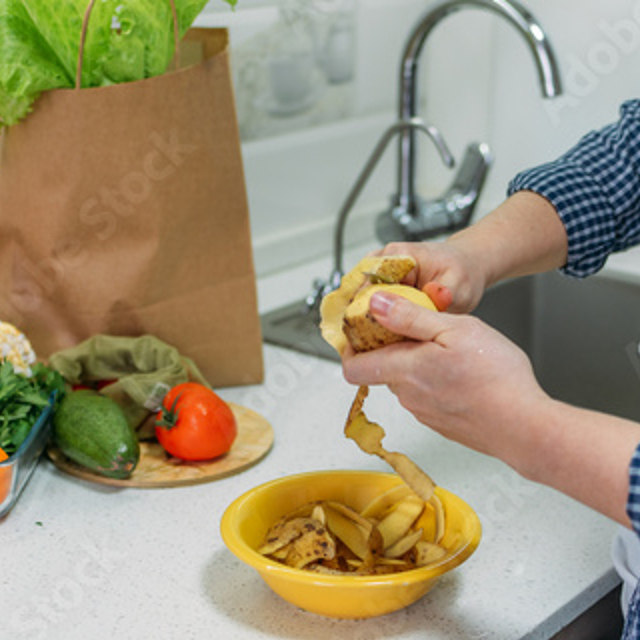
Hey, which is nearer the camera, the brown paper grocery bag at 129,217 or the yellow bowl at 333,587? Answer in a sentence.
Of the brown paper grocery bag at 129,217 and the yellow bowl at 333,587, the lower depth value goes to the yellow bowl.
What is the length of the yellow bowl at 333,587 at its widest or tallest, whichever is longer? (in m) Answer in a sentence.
The estimate for the length of the yellow bowl at 333,587 is 0.20 metres.
